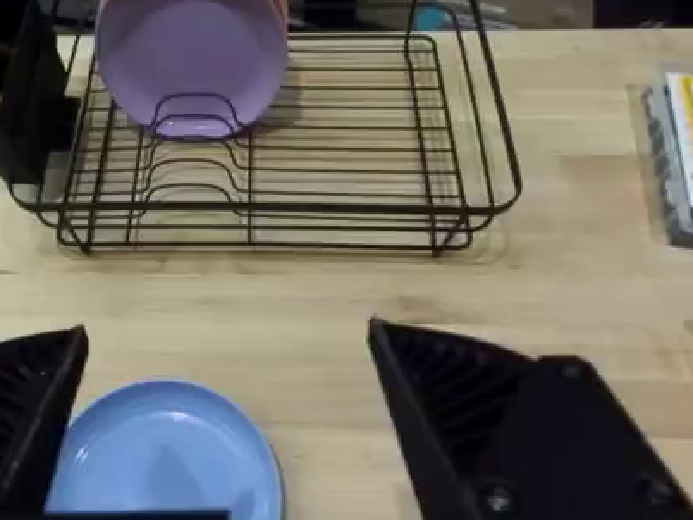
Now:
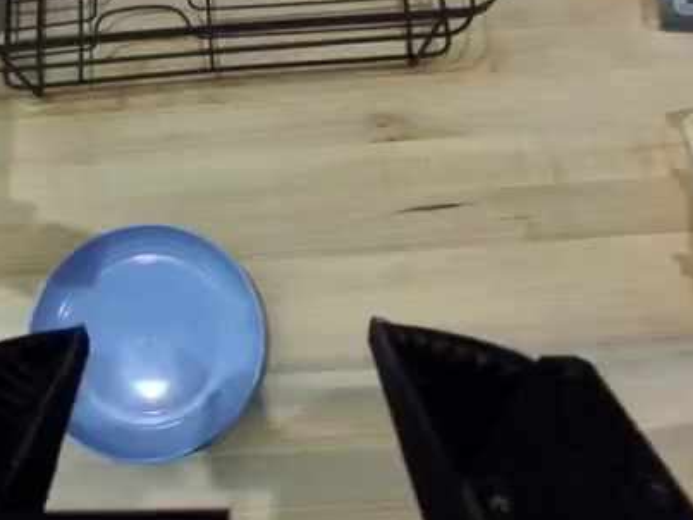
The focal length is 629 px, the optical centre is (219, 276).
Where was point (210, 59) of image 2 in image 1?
[248, 233]
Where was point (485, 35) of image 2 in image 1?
[504, 236]
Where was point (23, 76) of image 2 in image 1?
[75, 234]
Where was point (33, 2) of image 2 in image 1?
[93, 173]
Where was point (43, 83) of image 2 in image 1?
[92, 241]
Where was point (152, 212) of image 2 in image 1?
[178, 370]
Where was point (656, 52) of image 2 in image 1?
[667, 265]
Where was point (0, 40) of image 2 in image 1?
[60, 200]
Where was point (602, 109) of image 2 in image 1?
[621, 311]
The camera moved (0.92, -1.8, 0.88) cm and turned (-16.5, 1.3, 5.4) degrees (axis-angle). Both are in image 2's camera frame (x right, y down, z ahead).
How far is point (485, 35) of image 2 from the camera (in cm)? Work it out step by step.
Same point in image 1: (504, 236)
Lens distortion: small
With the camera's turn undone = (504, 236) rotated by (16.5, -1.3, -5.4) degrees = (492, 18)
Shift in y = 18 - 35 = -17 px
Pixels from centre = 18 - 276 = -258 px
Depth = (focal length * move down - pixels from centre * move ahead) / shift = (629 * (-1.8) - (-258) * 0.88) / (-17) = (-1132.2 - (-227.04)) / (-17) = -905.16 / (-17) = 53.2 cm
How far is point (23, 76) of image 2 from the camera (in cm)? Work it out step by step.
Same point in image 1: (75, 234)
Lens distortion: small
With the camera's turn undone = (75, 234) rotated by (16.5, -1.3, -5.4) degrees = (38, 58)
Shift in y = 58 - 76 = -18 px
Pixels from centre = 58 - 276 = -218 px
Depth = (focal length * move down - pixels from centre * move ahead) / shift = (629 * (-1.8) - (-218) * 0.88) / (-18) = (-1132.2 - (-191.84)) / (-18) = -940.36 / (-18) = 52.2 cm
